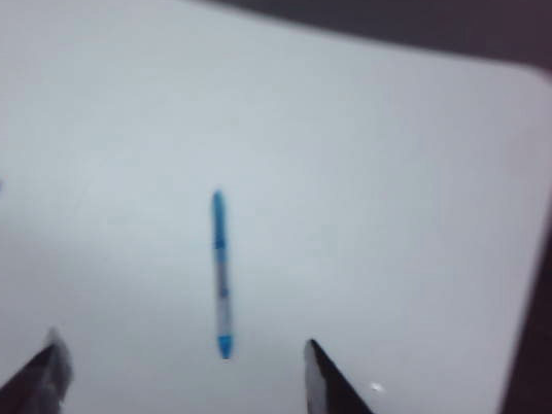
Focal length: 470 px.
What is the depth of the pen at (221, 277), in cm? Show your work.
True size ≈ 13.5 cm
Edge pixels: (218, 190), (225, 358)
Apparent size = √((225 − 218)² + (358 − 190)²) = 168 px
Distance = focal length × true size / apparent size = 470 × 13.5 / 168 = 37.8 cm
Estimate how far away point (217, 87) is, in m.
0.44
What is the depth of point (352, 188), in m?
0.39
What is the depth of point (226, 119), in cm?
42.6
